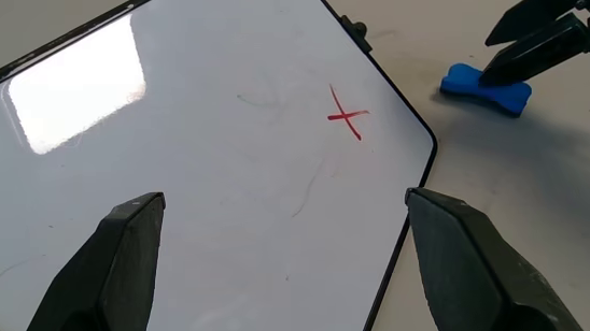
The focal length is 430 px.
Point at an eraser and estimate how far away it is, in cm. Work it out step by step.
Pixel: (489, 90)
Edges: (445, 75), (526, 101)
Size in the image = sqrt((526 - 445)**2 + (101 - 75)**2) = 85 px
Real size ~ 6.9 cm
Depth = focal length * real size / size in the image = 430 * 6.9 / 85 = 34.9 cm
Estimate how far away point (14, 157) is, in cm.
16.5
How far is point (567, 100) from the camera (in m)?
0.38
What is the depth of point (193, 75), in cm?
22.8
